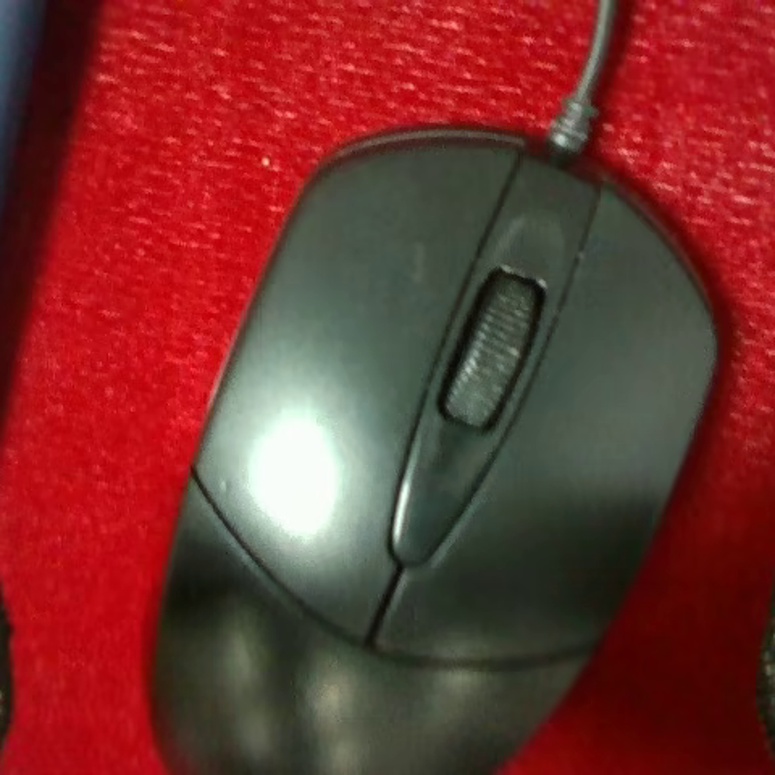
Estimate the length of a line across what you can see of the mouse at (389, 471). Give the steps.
Physical size ≈ 5.6 cm
Endpoints: (211, 401), (637, 569)
Size in pixels = sqrt((637 - 211)^2 + (569 - 401)^2) = 458 px
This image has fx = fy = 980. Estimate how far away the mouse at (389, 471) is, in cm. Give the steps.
Depth = focal length * physical size / size in pixels = 980 * 5.6 / 458 = 12.0 cm
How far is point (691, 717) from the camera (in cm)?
16.0
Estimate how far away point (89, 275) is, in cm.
14.4
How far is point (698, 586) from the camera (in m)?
0.152
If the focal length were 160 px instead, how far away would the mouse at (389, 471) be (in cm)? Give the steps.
Depth = focal length * physical size / size in pixels = 160 * 5.6 / 458 = 2.0 cm
